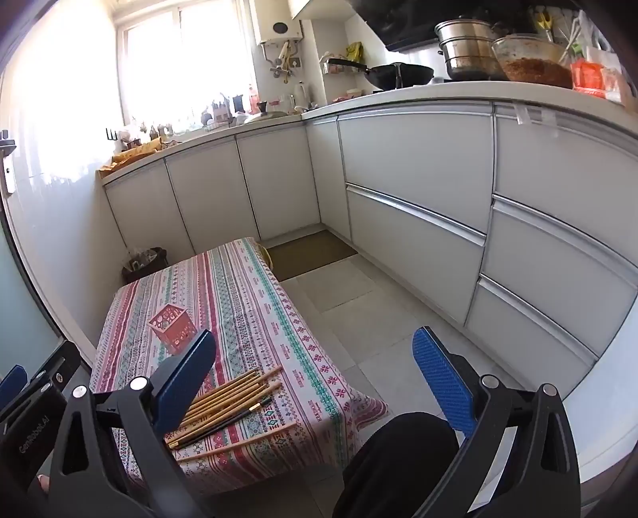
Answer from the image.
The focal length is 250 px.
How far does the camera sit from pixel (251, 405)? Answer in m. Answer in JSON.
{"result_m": 0.353}
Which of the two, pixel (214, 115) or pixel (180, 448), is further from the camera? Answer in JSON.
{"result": "pixel (214, 115)"}
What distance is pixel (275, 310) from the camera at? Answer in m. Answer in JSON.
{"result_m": 0.561}
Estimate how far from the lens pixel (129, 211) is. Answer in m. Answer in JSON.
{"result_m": 1.058}
